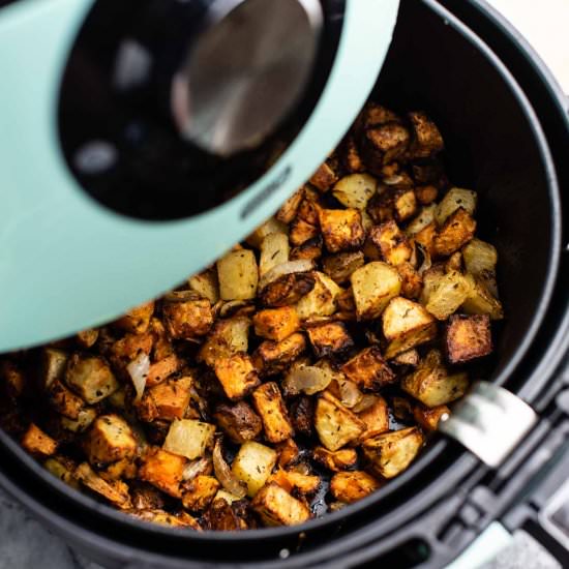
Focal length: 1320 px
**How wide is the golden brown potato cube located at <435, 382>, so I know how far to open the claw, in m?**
0.022 m

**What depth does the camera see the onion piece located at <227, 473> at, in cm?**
50.7 cm

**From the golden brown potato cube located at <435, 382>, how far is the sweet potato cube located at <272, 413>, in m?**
0.064 m

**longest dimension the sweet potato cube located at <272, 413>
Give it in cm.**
2.3 cm

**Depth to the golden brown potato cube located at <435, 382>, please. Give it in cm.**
51.2 cm

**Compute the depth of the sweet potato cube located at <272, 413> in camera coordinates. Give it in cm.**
50.7 cm

